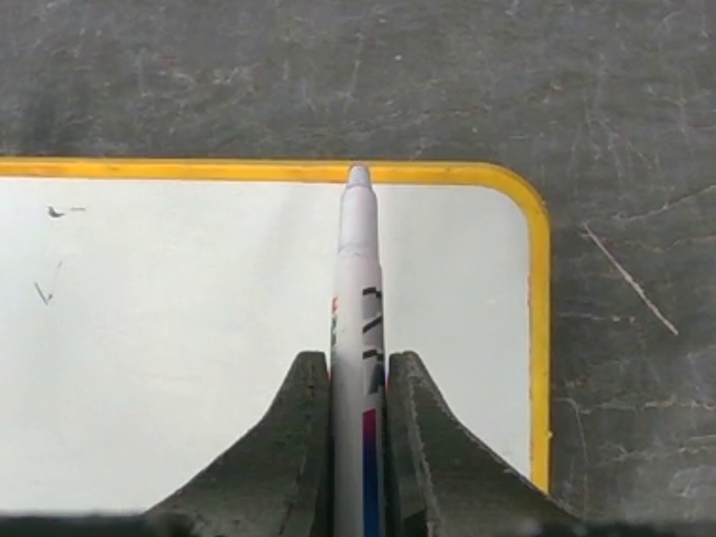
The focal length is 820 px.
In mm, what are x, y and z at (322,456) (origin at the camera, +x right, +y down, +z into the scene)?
(-4, 22, 97)

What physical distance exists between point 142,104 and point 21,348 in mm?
205

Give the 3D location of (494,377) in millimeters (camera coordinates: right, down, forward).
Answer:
(45, 36, 267)

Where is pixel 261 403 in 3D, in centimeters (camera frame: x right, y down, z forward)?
(-3.6, 5.1, 31.0)

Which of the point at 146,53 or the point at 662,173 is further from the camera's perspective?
the point at 146,53

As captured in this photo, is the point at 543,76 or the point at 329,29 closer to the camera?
the point at 543,76

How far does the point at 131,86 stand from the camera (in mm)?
493

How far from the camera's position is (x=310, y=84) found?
461 mm

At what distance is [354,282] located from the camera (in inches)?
6.06

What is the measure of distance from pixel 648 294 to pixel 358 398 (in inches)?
11.62

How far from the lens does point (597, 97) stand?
415mm

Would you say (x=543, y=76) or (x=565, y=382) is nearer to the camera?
(x=565, y=382)

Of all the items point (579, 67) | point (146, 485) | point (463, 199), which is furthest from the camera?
point (579, 67)

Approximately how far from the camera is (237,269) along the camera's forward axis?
0.277m

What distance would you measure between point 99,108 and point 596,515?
0.359 meters

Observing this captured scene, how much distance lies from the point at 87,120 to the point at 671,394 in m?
0.362

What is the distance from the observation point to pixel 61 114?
0.501 meters

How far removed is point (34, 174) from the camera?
278mm

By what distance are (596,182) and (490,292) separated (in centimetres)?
17.9

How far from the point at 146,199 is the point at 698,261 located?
25.6 centimetres

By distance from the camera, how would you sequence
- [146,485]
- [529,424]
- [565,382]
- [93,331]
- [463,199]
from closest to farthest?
[463,199], [529,424], [93,331], [146,485], [565,382]

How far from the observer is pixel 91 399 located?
334 millimetres

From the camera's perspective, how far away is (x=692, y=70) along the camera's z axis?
40.6 centimetres
